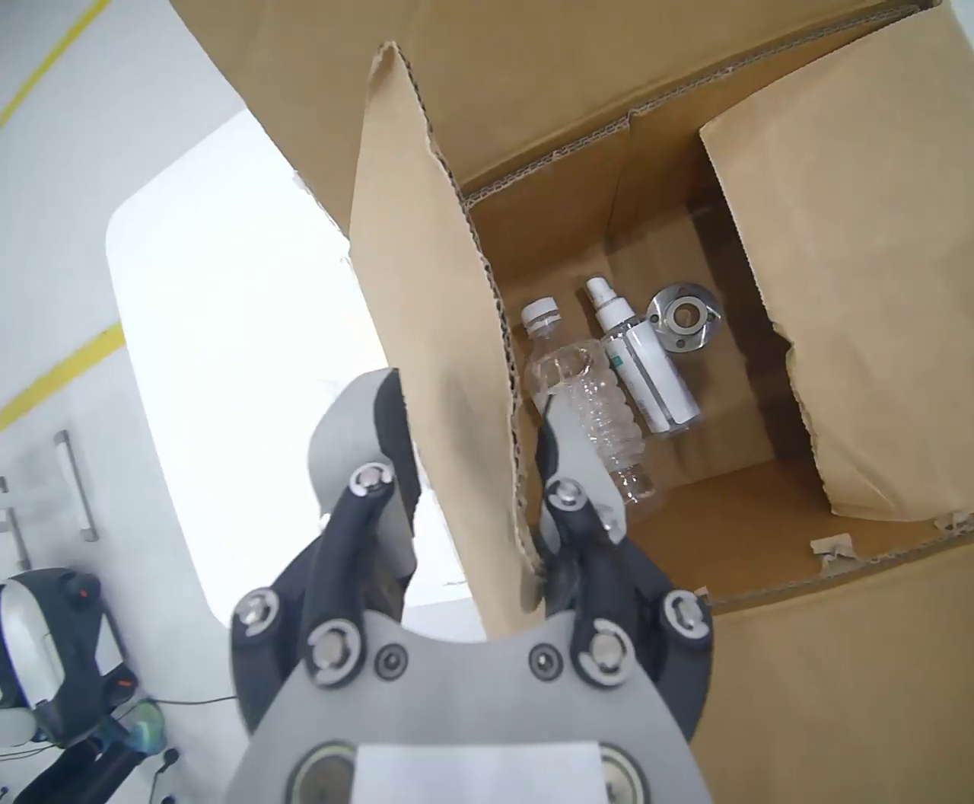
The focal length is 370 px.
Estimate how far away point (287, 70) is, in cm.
14.4
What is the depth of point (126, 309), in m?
0.463
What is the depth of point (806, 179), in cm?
16.0
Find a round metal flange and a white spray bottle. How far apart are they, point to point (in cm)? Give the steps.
Round metal flange: pixel (685, 316), depth ≈ 29.6 cm
White spray bottle: pixel (647, 366), depth ≈ 27.4 cm
Offset in the image plane ≈ 6.2 cm
Depth offset = 29.6 - 27.4 = 2.2 cm
Distance = sqrt(offset in the image plane^2 + depth offset^2) = sqrt(6.2^2 + 2.2^2) = 6.6 cm
